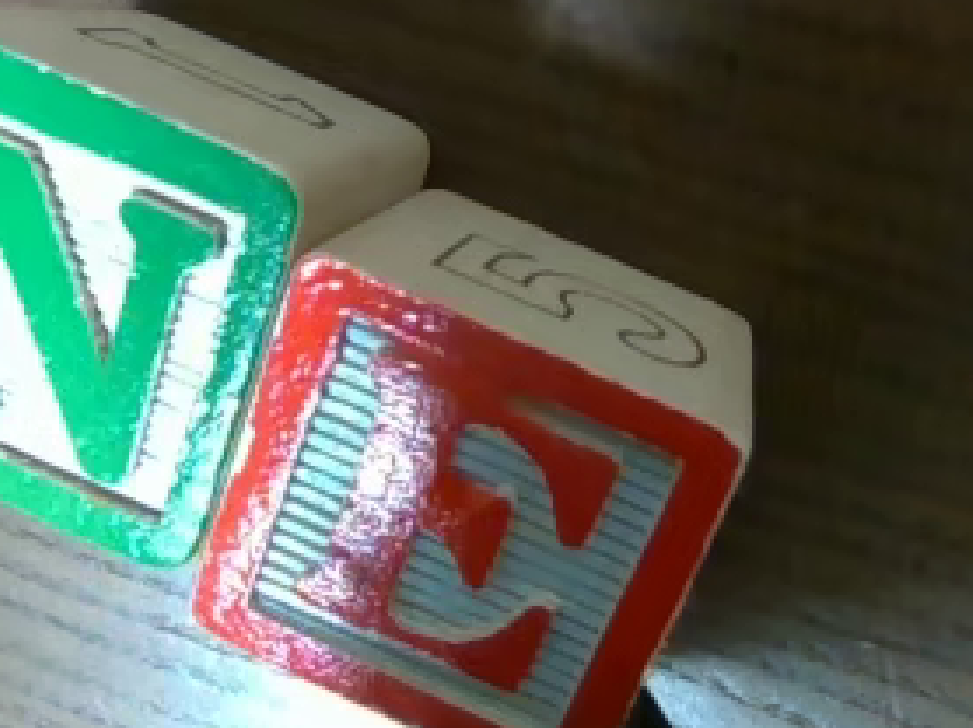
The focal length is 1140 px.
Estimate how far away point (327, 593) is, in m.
0.075
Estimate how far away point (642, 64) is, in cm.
9.1
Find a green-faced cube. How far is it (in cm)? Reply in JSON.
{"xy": [103, 166], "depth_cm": 7.0}
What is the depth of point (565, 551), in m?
0.071
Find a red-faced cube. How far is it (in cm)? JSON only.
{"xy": [502, 425], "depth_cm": 7.0}
